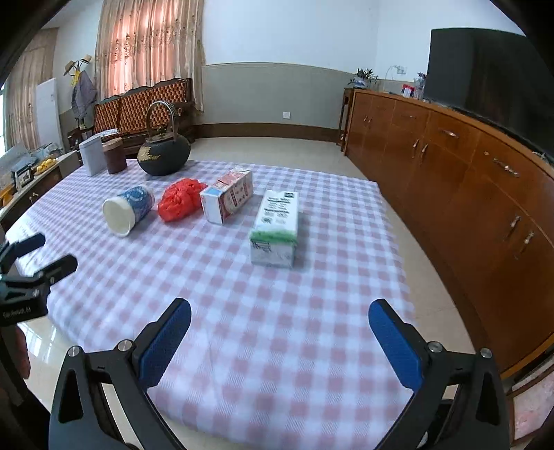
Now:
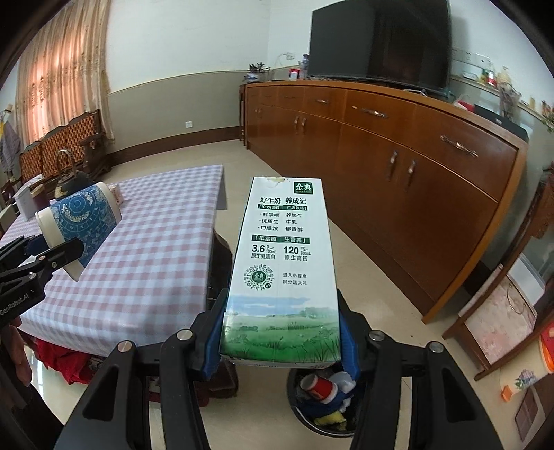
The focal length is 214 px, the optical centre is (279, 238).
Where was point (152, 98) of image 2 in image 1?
[250, 80]
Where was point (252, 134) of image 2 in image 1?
[355, 142]
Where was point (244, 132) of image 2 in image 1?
[345, 137]
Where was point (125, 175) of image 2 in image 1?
[210, 151]
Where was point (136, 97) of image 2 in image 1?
[233, 75]
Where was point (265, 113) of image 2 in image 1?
[375, 125]
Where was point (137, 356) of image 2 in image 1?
on the gripper
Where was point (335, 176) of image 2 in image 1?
[444, 215]
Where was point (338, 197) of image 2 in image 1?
[445, 240]
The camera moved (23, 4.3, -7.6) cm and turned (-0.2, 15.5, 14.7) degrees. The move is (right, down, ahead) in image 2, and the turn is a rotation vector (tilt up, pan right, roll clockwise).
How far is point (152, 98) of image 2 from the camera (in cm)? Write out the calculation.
In image 1: (250, 80)
Lens distortion: too large to triangulate
Estimated depth ≈ 177.9 cm
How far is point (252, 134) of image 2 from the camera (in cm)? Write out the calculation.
In image 1: (355, 142)
Lens distortion: too large to triangulate
Estimated depth ≈ 198.6 cm
